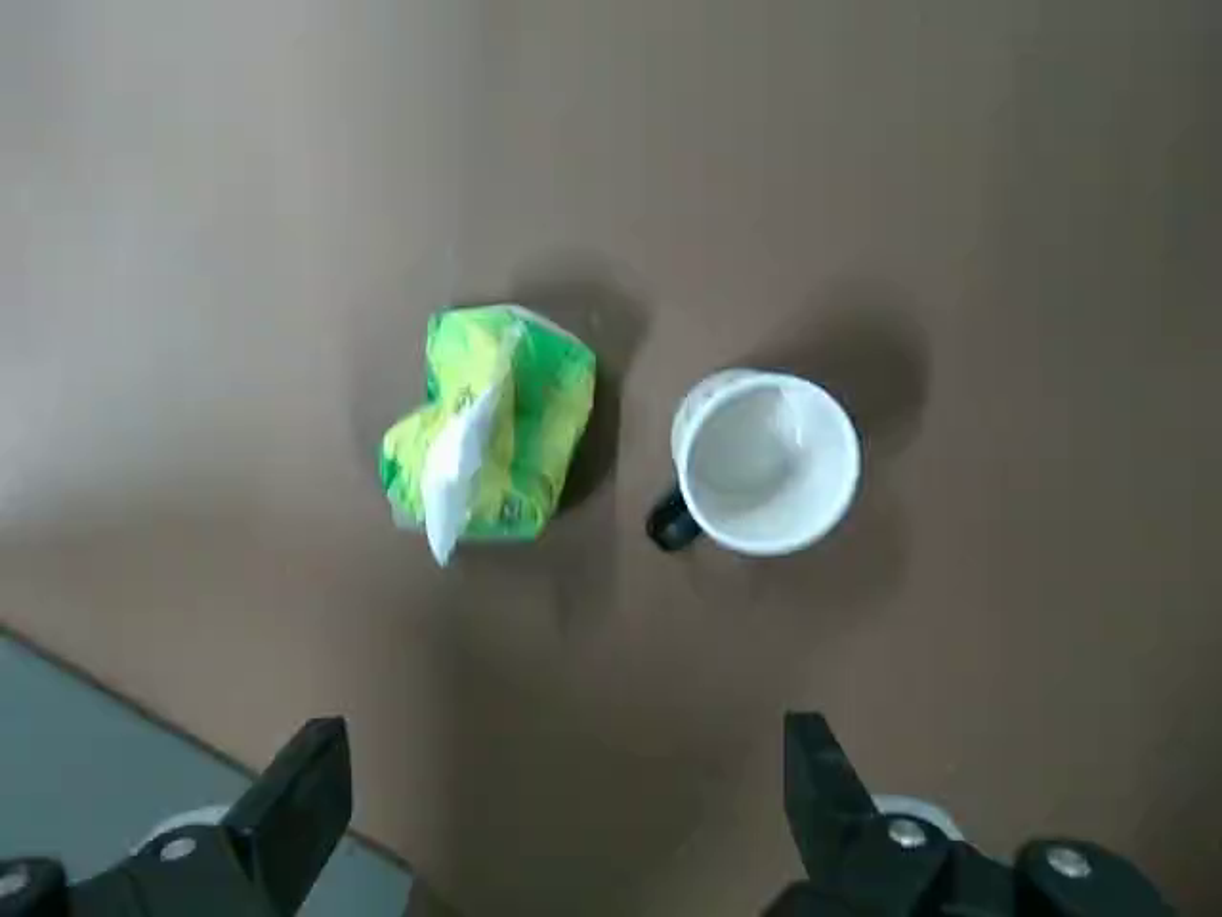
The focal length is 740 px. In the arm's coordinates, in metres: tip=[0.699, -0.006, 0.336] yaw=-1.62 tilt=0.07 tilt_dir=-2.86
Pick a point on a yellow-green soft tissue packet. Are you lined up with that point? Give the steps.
Yellow-green soft tissue packet: pixel (491, 425)
Going straight down, the gripper lands at: (589, 454)
Error right in the image ≈ -0.051 m
Error up in the image ≈ 0.030 m
Image right, in the arm's axes = (cos(yaw), sin(yaw)) = (cos(-1.62), sin(-1.62)) = (-0.049, -0.999)
Image up, in the arm's axes = (-sin(yaw), cos(yaw)) = (0.999, -0.049)
Move = error right × image right + error up × image up = -0.051 × (-0.049, -0.999) + 0.030 × (0.999, -0.049) = (0.032, 0.049) m
Goal = tip + move = (0.699, -0.006) + (0.032, 0.049) = (0.731, 0.043) m
Length of the move = √(0.032² + 0.049²) = 0.059 m
Lined up (within 0.02 m)? 0.059 ≥ 0.02, so no
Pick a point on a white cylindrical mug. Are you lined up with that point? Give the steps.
White cylindrical mug: pixel (764, 463)
Going straight down, the gripper lands at: (589, 454)
Error right in the image ≈ 0.111 m
Error up in the image ≈ -0.007 m
Image right, in the arm's axes = (cos(yaw), sin(yaw)) = (cos(-1.62), sin(-1.62)) = (-0.049, -0.999)
Image up, in the arm's axes = (-sin(yaw), cos(yaw)) = (0.999, -0.049)
Move = error right × image right + error up × image up = 0.111 × (-0.049, -0.999) + (-0.007) × (0.999, -0.049) = (-0.012, -0.111) m
Goal = tip + move = (0.699, -0.006) + (-0.012, -0.111) = (0.687, -0.117) m
Length of the move = √((-0.012)² + (-0.111)²) = 0.112 m
Lined up (within 0.02 m)? 0.112 ≥ 0.02, so no
